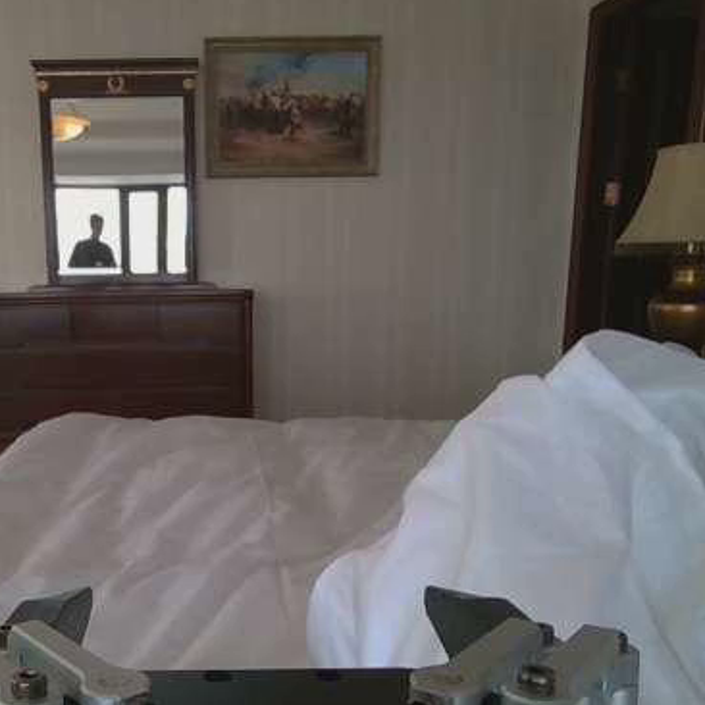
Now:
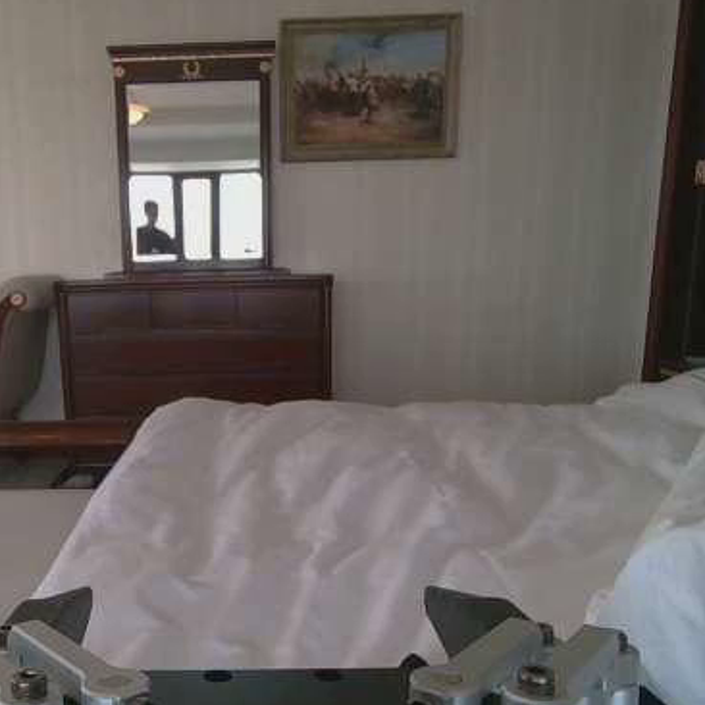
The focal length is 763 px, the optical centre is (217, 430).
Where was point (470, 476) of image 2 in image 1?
[315, 492]
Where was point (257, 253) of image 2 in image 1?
[181, 267]
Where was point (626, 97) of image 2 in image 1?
[540, 120]
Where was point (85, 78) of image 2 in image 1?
[9, 91]
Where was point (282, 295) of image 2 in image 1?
[203, 310]
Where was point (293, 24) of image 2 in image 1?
[217, 42]
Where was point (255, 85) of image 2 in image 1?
[179, 101]
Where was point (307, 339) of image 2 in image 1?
[228, 354]
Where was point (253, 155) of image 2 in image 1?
[178, 170]
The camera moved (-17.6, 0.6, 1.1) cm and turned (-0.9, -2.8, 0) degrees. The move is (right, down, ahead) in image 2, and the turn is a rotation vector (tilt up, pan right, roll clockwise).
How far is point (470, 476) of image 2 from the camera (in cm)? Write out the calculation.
In image 1: (315, 492)
Lens distortion: small
Without the rotation = (315, 492) rotated by (0.9, 2.8, 0) degrees = (353, 480)
Disparity in x = 353 - 470 = -117 px
Pixels from centre = 353 - 217 = 136 px
Depth = (focal length × move right - pixels from centre × move ahead) / disparity = (763 × (-17.6) - 136 × 1.1) / (-117) = (-13428.8 - 149.6) / (-117) = -13578.4 / (-117) = 116.1 cm
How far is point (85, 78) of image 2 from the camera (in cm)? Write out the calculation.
In image 1: (9, 91)
Lens distortion: small
Without the rotation = (9, 91) rotated by (0.9, 2.8, 0) degrees = (47, 81)
Disparity in x = 47 - 85 = -38 px
Pixels from centre = 47 - 217 = -170 px
Depth = (focal length × move right - pixels from centre × move ahead) / disparity = (763 × (-17.6) - (-170) × 1.1) / (-38) = (-13428.8 - (-187)) / (-38) = -13241.8 / (-38) = 348.5 cm
